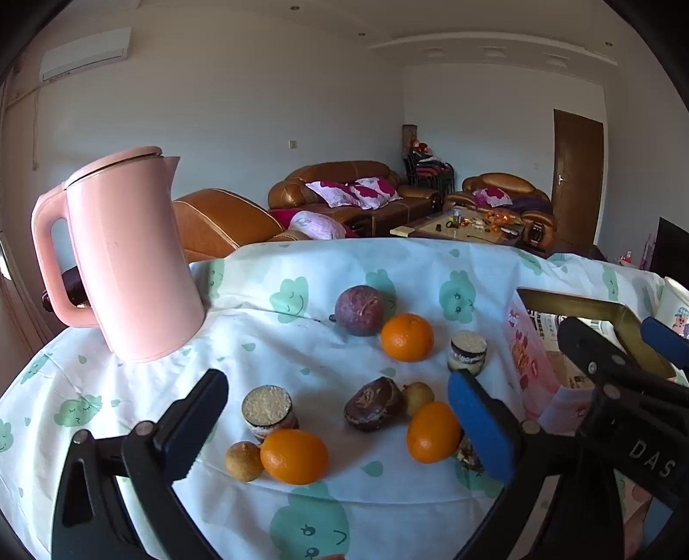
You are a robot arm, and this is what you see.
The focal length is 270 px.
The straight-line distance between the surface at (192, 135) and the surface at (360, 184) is 71.7 inches.
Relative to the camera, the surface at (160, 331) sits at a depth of 9.0 inches.
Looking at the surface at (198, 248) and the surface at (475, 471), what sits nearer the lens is the surface at (475, 471).
